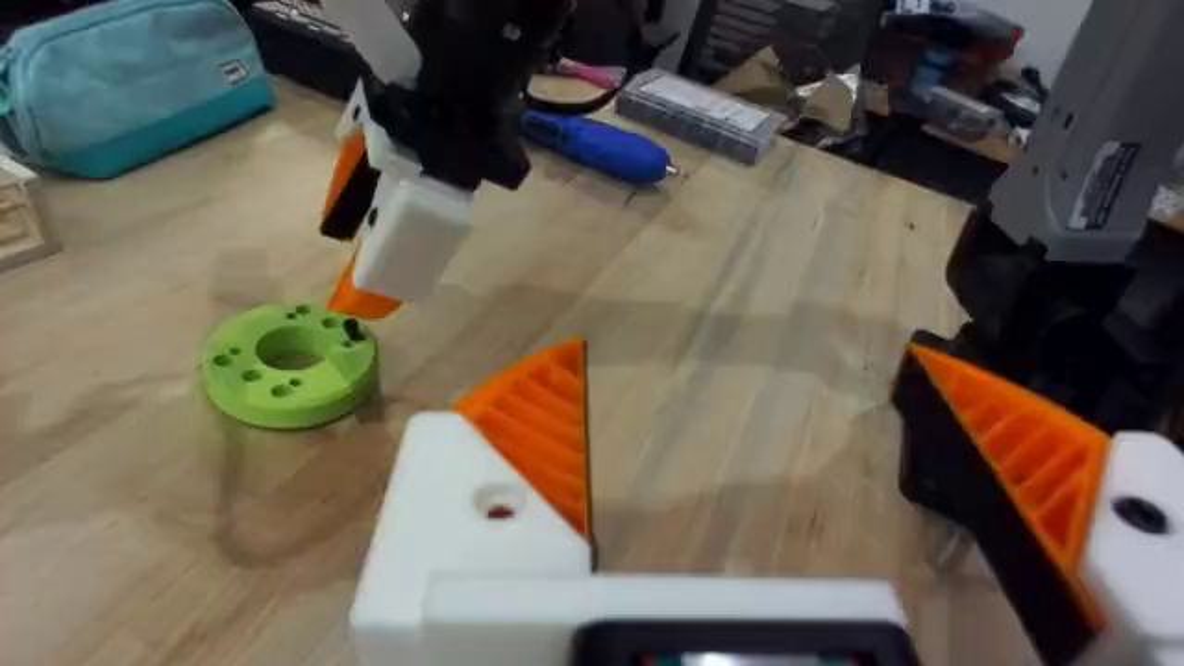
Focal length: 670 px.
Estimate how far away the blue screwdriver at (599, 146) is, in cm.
64.0
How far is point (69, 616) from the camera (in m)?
0.26
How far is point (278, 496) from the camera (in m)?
0.32
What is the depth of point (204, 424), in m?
0.34
